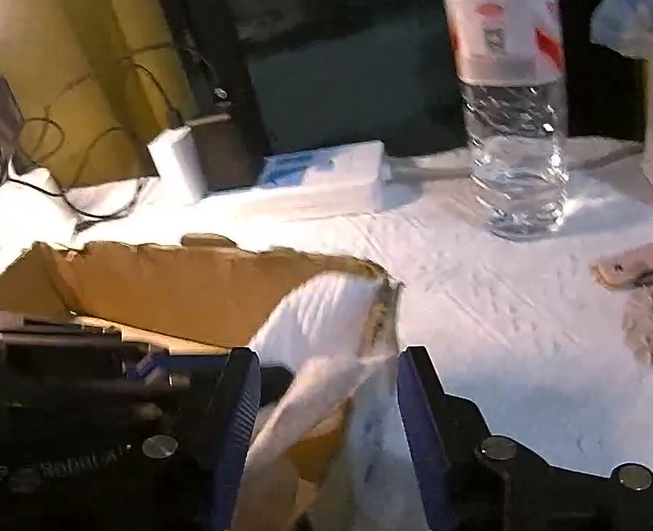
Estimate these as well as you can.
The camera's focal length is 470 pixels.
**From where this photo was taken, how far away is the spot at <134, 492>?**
0.063 m from the camera.

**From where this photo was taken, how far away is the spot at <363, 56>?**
0.748 m from the camera.

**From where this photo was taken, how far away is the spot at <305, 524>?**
0.112 m from the camera.

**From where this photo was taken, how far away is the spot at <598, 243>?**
0.255 m from the camera.

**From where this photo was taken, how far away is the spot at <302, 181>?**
0.356 m from the camera.

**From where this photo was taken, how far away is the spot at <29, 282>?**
0.280 m from the camera.

